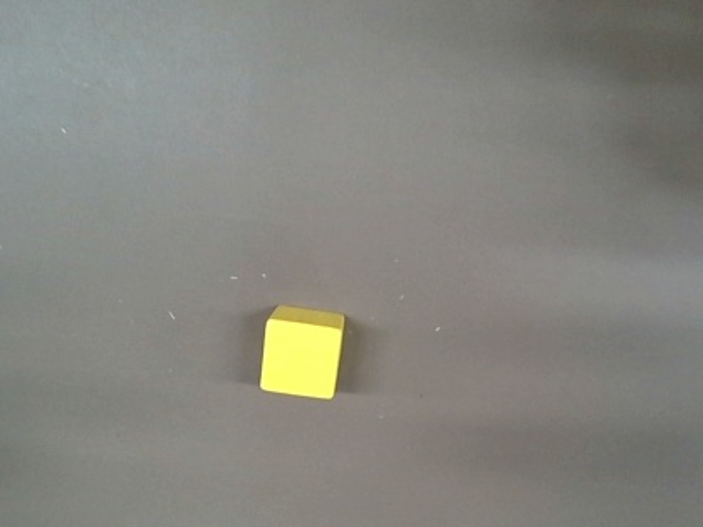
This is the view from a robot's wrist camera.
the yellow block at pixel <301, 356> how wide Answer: 4.9 cm
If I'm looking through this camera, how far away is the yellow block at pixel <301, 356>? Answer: 42.8 cm
